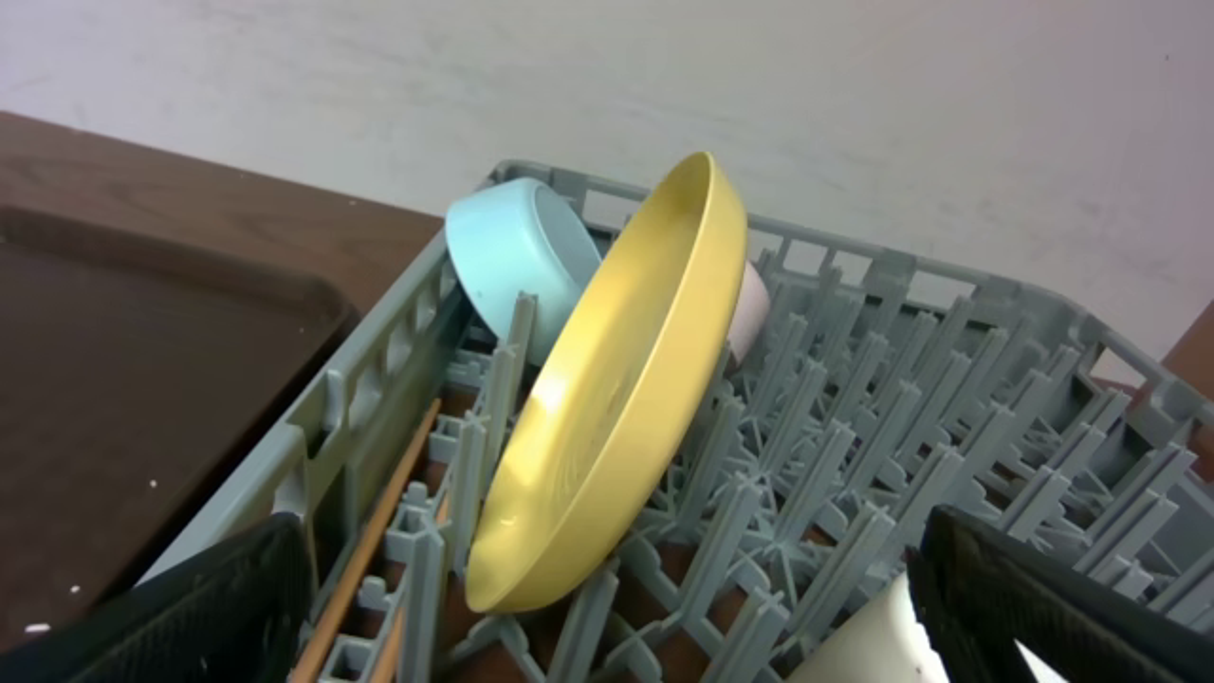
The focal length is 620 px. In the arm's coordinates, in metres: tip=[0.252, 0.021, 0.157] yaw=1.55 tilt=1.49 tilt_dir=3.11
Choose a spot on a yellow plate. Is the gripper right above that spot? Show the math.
Yellow plate: pixel (583, 503)
Spot straight below the gripper: below the picture
Offset right in the picture: about 0.002 m
Offset up in the picture: about 0.050 m
Picture right, in the arm's axes = (cos(yaw), sin(yaw)) = (cos(1.55), sin(1.55)) = (0.021, 1.000)
Picture up, in the arm's axes = (-sin(yaw), cos(yaw)) = (-1.000, 0.021)
Move = offset right * picture right + offset up * picture up = 0.002 * (0.021, 1.000) + 0.050 * (-1.000, 0.021) = (-0.050, 0.003) m
Goal = tip + move = (0.252, 0.021) + (-0.050, 0.003) = (0.202, 0.024) m
Distance to move = sqrt((-0.050)^2 + 0.003^2) = 0.050 m
Lined up (within 0.02 m)? 0.050 >= 0.02, so no
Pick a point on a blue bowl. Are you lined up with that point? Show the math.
Blue bowl: pixel (520, 245)
Spot straight below the gripper: below the picture
Offset right in the picture: about -0.036 m
Offset up in the picture: about 0.239 m
Picture right, in the arm's axes = (cos(yaw), sin(yaw)) = (cos(1.55), sin(1.55)) = (0.021, 1.000)
Picture up, in the arm's axes = (-sin(yaw), cos(yaw)) = (-1.000, 0.021)
Move = offset right * picture right + offset up * picture up = -0.036 * (0.021, 1.000) + 0.239 * (-1.000, 0.021) = (-0.240, -0.031) m
Goal = tip + move = (0.252, 0.021) + (-0.240, -0.031) = (0.012, -0.010) m
Distance to move = sqrt((-0.240)^2 + (-0.031)^2) = 0.242 m
Lined up (within 0.02 m)? 0.242 >= 0.02, so no
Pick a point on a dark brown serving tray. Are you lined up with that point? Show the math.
Dark brown serving tray: pixel (165, 338)
Spot straight below the gripper: below the picture
Offset right in the picture: about -0.238 m
Offset up in the picture: about 0.252 m
Picture right, in the arm's axes = (cos(yaw), sin(yaw)) = (cos(1.55), sin(1.55)) = (0.021, 1.000)
Picture up, in the arm's axes = (-sin(yaw), cos(yaw)) = (-1.000, 0.021)
Move = offset right * picture right + offset up * picture up = -0.238 * (0.021, 1.000) + 0.252 * (-1.000, 0.021) = (-0.257, -0.233) m
Goal = tip + move = (0.252, 0.021) + (-0.257, -0.233) = (-0.005, -0.212) m
Distance to move = sqrt((-0.257)^2 + (-0.233)^2) = 0.347 m
Lined up (within 0.02 m)? 0.347 >= 0.02, so no
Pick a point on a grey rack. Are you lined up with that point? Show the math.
Grey rack: pixel (907, 401)
Spot straight below the gripper: below the picture
Offset right in the picture: about 0.196 m
Offset up in the picture: about 0.227 m
Picture right, in the arm's axes = (cos(yaw), sin(yaw)) = (cos(1.55), sin(1.55)) = (0.021, 1.000)
Picture up, in the arm's axes = (-sin(yaw), cos(yaw)) = (-1.000, 0.021)
Move = offset right * picture right + offset up * picture up = 0.196 * (0.021, 1.000) + 0.227 * (-1.000, 0.021) = (-0.223, 0.201) m
Goal = tip + move = (0.252, 0.021) + (-0.223, 0.201) = (0.029, 0.222) m
Distance to move = sqrt((-0.223)^2 + 0.201^2) = 0.300 m
Lined up (within 0.02 m)? 0.300 >= 0.02, so no
